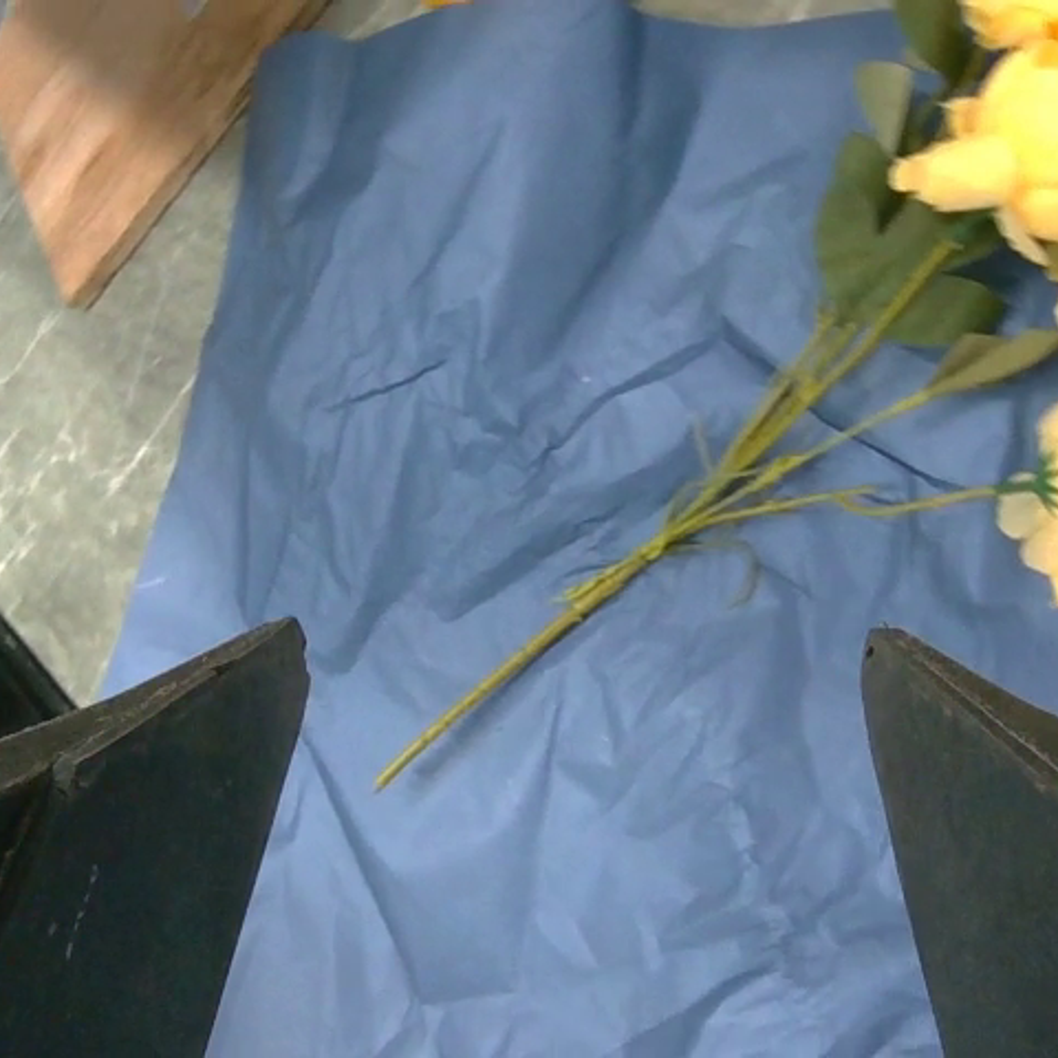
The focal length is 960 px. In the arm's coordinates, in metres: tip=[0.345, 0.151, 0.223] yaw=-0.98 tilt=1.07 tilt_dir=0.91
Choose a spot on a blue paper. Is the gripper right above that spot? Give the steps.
Blue paper: pixel (523, 281)
Where the gripper would land: (901, 641)
Offset right in the picture ~ -0.140 m
Offset up in the picture ~ 0.145 m
Picture right, in the arm's axes = (cos(yaw), sin(yaw)) = (cos(-0.98), sin(-0.98)) = (0.557, -0.830)
Picture up, in the arm's axes = (-sin(yaw), cos(yaw)) = (0.830, 0.557)
Move = offset right * picture right + offset up * picture up = -0.140 * (0.557, -0.830) + 0.145 * (0.830, 0.557) = (0.042, 0.197) m
New position = tip + move = (0.345, 0.151) + (0.042, 0.197) = (0.387, 0.348) m
Length of the move = sqrt(0.042**2 + 0.197**2) = 0.201 m
Lined up (within 0.02 m)? 0.201 >= 0.02, so no
